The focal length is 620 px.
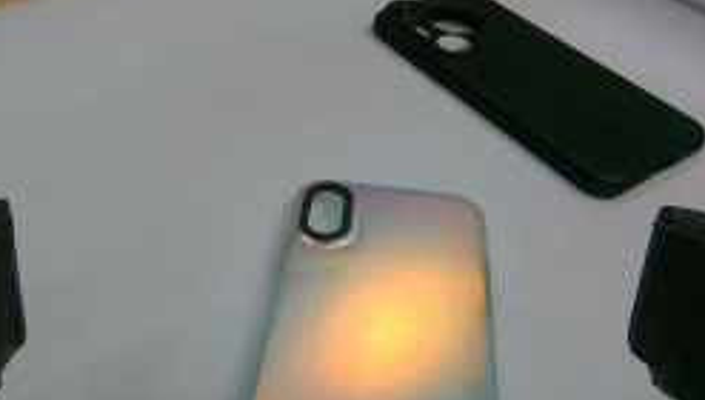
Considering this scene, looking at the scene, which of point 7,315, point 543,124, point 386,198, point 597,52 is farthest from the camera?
point 597,52

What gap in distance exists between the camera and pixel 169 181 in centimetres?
25.6

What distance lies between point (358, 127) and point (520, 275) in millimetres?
102

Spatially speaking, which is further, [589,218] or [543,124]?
[543,124]

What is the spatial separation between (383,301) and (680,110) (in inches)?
8.26

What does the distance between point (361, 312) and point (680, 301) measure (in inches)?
5.24

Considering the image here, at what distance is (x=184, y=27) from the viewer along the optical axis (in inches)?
13.44

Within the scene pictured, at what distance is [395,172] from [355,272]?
0.069m

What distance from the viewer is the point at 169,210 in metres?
0.245

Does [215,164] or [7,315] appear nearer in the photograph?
[7,315]

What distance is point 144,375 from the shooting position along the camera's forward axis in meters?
0.194

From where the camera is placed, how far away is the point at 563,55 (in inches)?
13.46

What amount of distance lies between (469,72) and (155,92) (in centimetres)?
15.7

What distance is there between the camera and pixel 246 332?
21.1 cm

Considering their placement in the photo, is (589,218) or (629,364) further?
(589,218)

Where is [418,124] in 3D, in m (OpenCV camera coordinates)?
(0.030, -0.036, 0.302)

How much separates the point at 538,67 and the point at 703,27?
137mm

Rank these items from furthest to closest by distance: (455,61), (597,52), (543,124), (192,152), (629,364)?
(597,52) → (455,61) → (543,124) → (192,152) → (629,364)

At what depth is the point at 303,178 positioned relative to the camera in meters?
0.267

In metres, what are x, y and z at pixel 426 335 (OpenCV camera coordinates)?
(0.024, 0.045, 0.208)

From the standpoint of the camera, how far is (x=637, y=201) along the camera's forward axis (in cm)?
28.3

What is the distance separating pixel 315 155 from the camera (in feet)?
0.914

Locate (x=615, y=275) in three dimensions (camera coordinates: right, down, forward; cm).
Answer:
(9.8, 2.9, 25.1)
